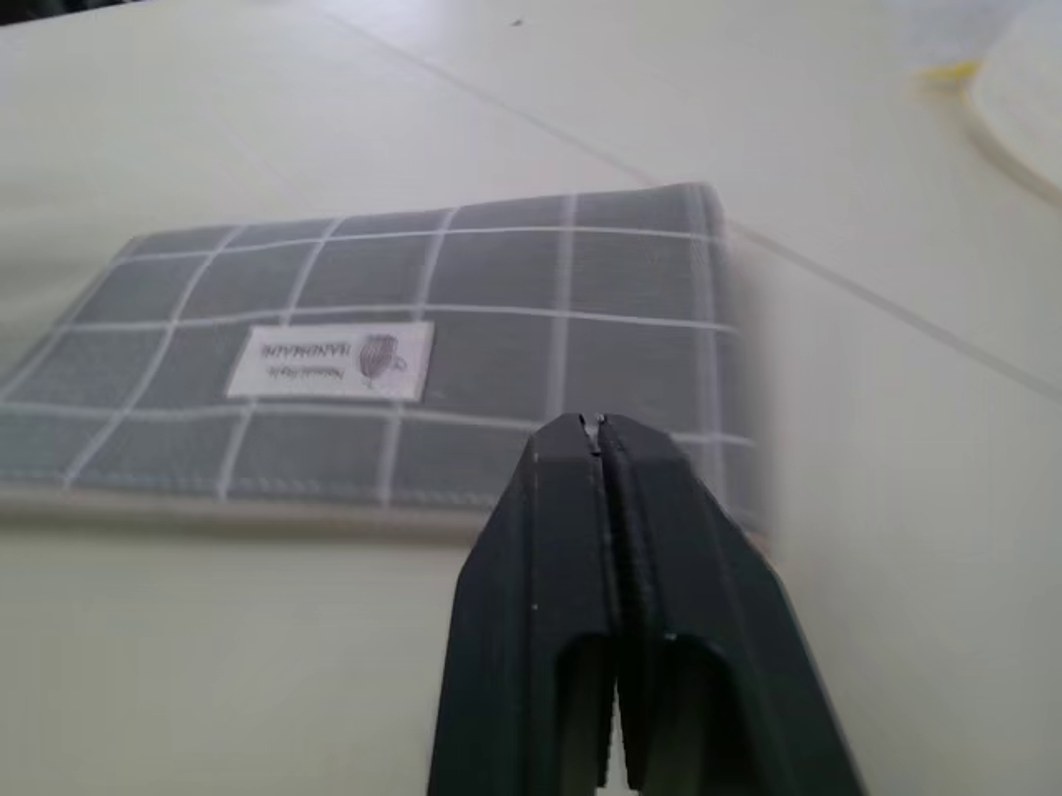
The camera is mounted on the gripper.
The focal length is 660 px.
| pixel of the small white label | [331, 360] |
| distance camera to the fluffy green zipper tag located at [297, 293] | Not visible |
